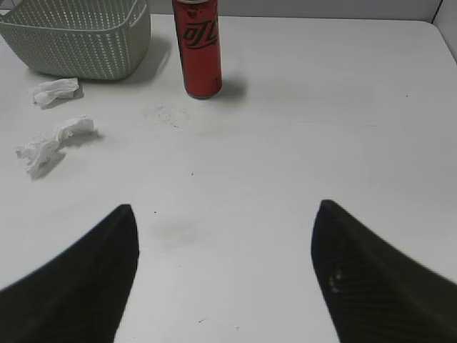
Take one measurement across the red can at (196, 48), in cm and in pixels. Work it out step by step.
True size ≈ 5.4 cm
Edge pixels: (179, 50), (219, 47)
Size in the image = sqrt((219 - 179)^2 + (50 - 47)^2) = 40 px
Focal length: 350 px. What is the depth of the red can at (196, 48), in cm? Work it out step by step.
Distance from the camera = focal length * true size / size in the image = 350 * 5.4 / 40 = 47.3 cm
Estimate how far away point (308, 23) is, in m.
0.65
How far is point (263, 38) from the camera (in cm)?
62.5
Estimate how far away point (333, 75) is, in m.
0.54
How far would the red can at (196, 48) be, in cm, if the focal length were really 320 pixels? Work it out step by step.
Distance from the camera = focal length * true size / size in the image = 320 * 5.4 / 40 = 43.2 cm
